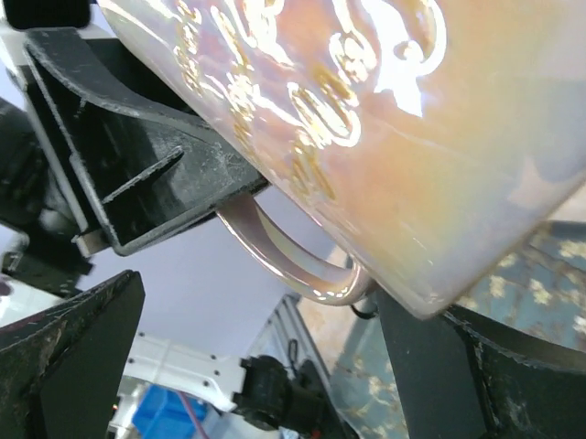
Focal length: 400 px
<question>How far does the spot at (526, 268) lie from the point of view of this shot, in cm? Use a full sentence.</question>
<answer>Measured from the camera, the spot at (526, 268) is 42.8cm away.</answer>
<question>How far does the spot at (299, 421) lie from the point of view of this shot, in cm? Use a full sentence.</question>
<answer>Measured from the camera, the spot at (299, 421) is 56.2cm away.</answer>
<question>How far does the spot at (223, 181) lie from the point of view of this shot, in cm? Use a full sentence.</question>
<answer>Measured from the camera, the spot at (223, 181) is 12.9cm away.</answer>
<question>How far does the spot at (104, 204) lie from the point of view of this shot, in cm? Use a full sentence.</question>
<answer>Measured from the camera, the spot at (104, 204) is 15.7cm away.</answer>
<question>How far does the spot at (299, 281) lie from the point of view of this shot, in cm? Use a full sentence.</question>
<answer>Measured from the camera, the spot at (299, 281) is 13.0cm away.</answer>
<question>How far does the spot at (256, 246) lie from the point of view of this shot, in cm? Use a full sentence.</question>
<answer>Measured from the camera, the spot at (256, 246) is 14.0cm away.</answer>
